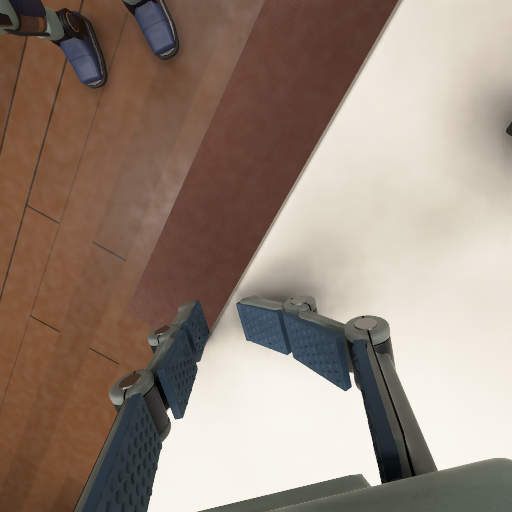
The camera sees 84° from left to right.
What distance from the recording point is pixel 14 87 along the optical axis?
0.94m

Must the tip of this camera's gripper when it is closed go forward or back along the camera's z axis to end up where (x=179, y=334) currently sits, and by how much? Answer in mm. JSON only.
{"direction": "back", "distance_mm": 25}

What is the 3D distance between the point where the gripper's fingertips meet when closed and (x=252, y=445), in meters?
0.10

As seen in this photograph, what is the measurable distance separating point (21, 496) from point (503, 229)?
7.576ft

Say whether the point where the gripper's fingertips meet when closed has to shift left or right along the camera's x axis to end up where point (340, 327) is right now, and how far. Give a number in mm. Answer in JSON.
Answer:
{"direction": "right", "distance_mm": 40}

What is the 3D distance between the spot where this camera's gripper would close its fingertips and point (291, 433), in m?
0.09

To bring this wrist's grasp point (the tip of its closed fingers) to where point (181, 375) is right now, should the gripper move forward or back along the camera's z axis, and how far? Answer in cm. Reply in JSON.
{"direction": "back", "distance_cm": 4.0}

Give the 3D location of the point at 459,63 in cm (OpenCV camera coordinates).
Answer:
(9.0, -8.5, 12.6)

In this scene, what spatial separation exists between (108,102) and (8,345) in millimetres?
1117

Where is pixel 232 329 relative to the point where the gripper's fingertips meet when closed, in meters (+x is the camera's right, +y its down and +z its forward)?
(-0.008, 0.008, 0.009)

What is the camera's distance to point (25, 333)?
47.66 inches

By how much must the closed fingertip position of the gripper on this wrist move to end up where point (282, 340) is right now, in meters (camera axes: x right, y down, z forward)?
(0.020, 0.004, -0.025)

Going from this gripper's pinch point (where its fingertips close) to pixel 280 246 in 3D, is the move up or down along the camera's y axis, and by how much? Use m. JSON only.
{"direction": "up", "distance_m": 0.043}

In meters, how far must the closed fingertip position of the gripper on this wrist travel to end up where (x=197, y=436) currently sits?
0.10

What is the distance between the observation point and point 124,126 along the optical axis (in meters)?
0.93

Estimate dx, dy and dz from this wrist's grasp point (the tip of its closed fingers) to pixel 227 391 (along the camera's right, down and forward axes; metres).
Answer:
(-0.012, 0.052, 0.022)

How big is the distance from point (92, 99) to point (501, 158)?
3.676ft

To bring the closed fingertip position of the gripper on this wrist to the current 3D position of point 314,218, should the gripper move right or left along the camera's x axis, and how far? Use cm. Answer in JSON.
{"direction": "right", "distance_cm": 3.8}

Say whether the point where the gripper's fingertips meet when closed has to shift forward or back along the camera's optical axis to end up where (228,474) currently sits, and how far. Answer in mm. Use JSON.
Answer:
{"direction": "forward", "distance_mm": 41}

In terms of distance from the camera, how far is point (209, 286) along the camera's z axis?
1.03 metres
